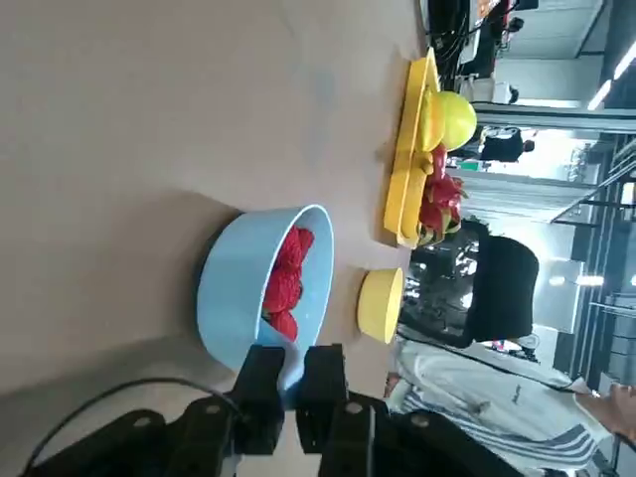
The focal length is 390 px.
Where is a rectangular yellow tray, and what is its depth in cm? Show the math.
Location: (422, 74)
Edges: (399, 244), (424, 58)
Size in pixels = √((424 − 399)² + (244 − 58)²) = 188 px
Actual size ≈ 30.8 cm
Depth = focal length × actual size ÷ size in pixels = 390 × 30.8 ÷ 188 = 63.9 cm
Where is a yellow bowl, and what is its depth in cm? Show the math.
Location: (383, 285)
Edges: (373, 337), (384, 269)
Size in pixels = √((384 − 373)² + (337 − 269)²) = 69 px
Actual size ≈ 10.1 cm
Depth = focal length × actual size ÷ size in pixels = 390 × 10.1 ÷ 69 = 57.1 cm
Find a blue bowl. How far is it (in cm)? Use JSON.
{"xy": [239, 263], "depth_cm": 19.5}
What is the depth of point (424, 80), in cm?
62.5
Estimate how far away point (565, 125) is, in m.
0.870
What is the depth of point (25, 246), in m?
0.132
